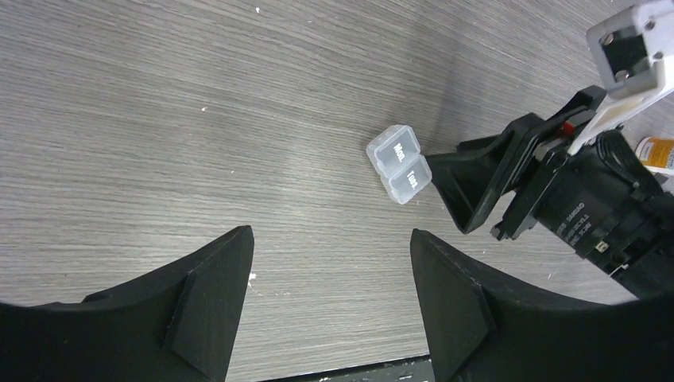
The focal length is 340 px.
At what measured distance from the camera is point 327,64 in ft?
0.826

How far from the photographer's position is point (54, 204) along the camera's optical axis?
0.197 m

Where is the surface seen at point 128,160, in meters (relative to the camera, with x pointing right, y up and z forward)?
(-0.128, 0.019, 0.209)

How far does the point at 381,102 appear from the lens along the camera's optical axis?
0.922 feet

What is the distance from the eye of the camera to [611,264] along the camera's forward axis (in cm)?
19.7

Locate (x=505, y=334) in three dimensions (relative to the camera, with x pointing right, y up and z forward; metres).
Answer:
(0.033, -0.028, 0.067)

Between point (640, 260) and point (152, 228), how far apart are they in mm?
289

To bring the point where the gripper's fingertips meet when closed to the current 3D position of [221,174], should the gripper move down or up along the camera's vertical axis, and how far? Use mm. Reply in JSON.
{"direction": "up", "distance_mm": 30}

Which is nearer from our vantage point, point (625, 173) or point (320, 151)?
point (625, 173)

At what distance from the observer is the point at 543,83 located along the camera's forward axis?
369 mm

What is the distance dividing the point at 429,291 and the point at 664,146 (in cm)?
56.5

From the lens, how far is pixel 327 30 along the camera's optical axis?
0.807ft

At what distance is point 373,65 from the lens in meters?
0.270

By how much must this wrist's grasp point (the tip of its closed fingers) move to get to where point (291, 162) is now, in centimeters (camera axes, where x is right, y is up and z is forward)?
(-3.1, 4.0, 10.9)

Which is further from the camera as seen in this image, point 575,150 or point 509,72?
point 509,72

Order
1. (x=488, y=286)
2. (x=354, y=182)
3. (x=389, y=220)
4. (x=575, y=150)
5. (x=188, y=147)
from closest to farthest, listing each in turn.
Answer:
1. (x=488, y=286)
2. (x=575, y=150)
3. (x=188, y=147)
4. (x=354, y=182)
5. (x=389, y=220)

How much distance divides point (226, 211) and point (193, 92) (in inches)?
3.25

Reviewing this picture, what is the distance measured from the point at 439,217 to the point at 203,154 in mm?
231

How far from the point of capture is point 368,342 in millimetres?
343

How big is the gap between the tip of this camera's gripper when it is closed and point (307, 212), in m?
0.128

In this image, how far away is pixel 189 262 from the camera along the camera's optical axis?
101 millimetres

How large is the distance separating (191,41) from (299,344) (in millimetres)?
253

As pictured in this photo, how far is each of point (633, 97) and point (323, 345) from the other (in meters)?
0.290

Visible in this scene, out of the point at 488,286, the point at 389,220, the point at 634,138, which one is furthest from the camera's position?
the point at 634,138

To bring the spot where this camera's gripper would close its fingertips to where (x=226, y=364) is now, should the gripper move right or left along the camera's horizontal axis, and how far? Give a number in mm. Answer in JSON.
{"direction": "left", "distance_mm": 35}

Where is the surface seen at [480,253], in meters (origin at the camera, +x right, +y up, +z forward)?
(0.164, -0.070, 0.391)

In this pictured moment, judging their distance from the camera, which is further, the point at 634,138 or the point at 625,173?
the point at 634,138
